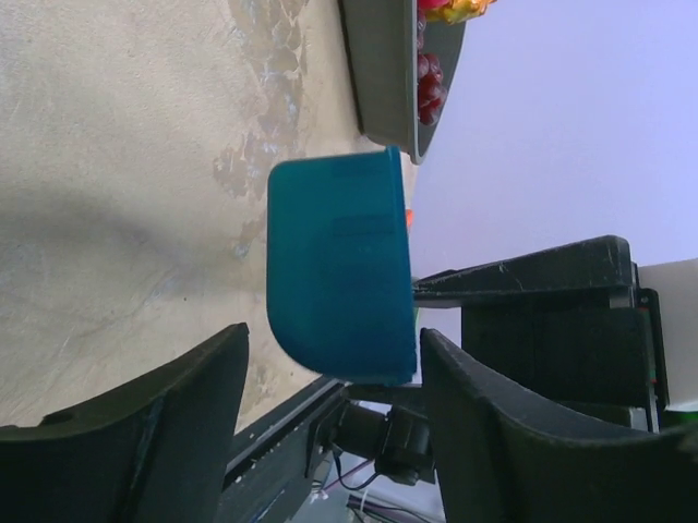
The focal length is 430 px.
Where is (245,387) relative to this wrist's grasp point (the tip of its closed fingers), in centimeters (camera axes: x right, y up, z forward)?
(-7.4, -6.7, 16.9)

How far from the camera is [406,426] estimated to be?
20.97 inches

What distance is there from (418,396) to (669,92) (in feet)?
2.759

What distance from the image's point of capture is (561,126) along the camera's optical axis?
785 mm

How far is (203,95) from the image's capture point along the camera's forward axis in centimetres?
20.2

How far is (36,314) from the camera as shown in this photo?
0.147m

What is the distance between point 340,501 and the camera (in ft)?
2.461

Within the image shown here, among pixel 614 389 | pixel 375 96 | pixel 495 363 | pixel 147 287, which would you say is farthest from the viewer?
pixel 375 96

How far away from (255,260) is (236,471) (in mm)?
178

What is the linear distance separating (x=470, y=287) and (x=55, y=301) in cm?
16.9

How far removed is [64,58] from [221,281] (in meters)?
0.141

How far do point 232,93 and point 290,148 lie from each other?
79 millimetres

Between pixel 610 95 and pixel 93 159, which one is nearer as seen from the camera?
pixel 93 159

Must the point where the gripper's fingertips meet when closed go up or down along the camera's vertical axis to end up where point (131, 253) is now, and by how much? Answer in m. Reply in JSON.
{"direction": "up", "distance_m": 0.029}

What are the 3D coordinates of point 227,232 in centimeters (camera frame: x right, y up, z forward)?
(-7.5, 1.9, 24.7)

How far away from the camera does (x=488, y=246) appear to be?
2.667 ft

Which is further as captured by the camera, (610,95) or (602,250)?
(610,95)

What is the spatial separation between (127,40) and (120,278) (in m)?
0.093

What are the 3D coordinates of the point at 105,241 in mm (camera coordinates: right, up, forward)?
(-100, 9, 168)

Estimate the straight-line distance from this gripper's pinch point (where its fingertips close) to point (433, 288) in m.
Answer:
0.071

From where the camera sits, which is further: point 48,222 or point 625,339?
point 625,339

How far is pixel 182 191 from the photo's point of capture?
0.668 ft

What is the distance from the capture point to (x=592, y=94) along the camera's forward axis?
2.532 feet

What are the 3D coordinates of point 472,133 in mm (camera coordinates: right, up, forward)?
(227, 256, 823)

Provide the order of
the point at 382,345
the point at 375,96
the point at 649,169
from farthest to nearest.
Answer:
1. the point at 649,169
2. the point at 375,96
3. the point at 382,345

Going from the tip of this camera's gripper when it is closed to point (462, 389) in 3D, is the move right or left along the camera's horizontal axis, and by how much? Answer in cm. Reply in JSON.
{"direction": "right", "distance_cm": 3.1}

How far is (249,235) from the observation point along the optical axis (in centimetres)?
27.2
